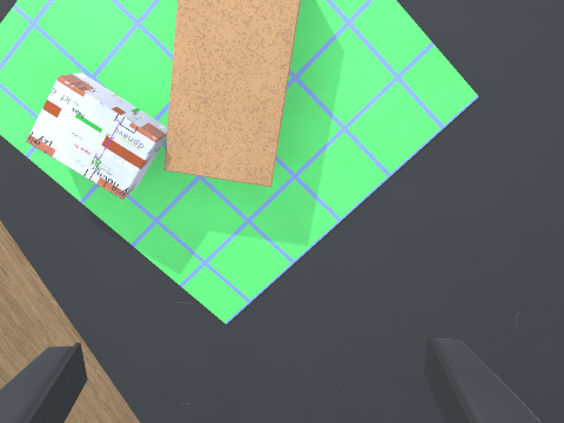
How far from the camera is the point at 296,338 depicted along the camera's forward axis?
1.378ft

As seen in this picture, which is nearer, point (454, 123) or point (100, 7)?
point (100, 7)

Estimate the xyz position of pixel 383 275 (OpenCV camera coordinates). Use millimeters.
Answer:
(83, 53, 399)

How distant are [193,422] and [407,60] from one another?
14.31 inches

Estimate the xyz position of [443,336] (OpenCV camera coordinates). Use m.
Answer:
(0.139, 0.107, 0.417)

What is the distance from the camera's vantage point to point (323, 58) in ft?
1.124

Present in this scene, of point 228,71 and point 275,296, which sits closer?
point 228,71

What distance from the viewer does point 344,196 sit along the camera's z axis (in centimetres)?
37.6

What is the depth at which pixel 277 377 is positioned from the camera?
433 millimetres

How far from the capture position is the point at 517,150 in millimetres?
363

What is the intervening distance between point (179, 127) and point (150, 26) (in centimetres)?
7.5

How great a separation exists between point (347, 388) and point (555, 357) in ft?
0.598

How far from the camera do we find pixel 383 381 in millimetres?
433

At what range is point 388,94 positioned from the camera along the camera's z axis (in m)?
0.350

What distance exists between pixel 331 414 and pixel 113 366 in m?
0.202

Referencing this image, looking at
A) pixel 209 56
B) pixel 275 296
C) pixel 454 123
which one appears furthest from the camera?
pixel 275 296

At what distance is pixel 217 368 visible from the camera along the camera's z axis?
1.414 feet
